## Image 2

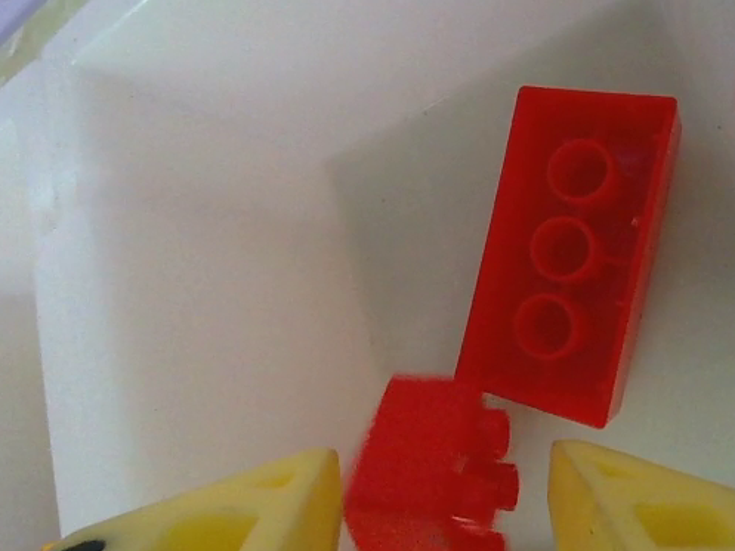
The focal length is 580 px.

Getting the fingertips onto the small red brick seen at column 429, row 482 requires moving 0.2 centimeters left, 0.1 centimeters down and 0.1 centimeters back.
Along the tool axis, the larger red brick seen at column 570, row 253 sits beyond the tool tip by 3.5 centimeters.
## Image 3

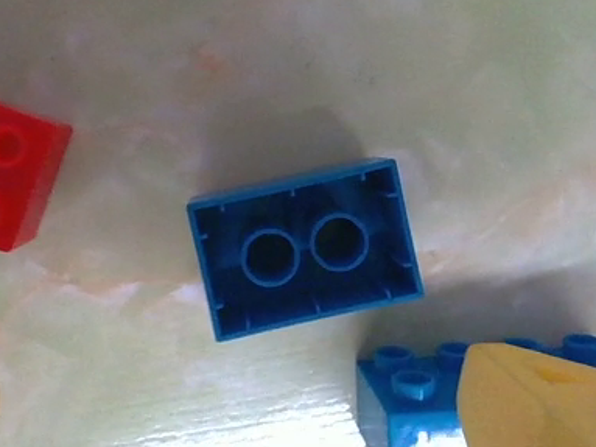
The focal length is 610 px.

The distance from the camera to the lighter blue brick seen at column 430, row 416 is 12.7 centimeters.
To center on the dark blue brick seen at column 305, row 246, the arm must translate right.
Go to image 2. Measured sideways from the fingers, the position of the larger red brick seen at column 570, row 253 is 2.6 centimeters right.
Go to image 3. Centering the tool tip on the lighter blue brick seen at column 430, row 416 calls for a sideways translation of 4.3 centimeters right.
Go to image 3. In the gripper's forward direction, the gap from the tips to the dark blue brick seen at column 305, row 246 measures 4.5 centimeters.
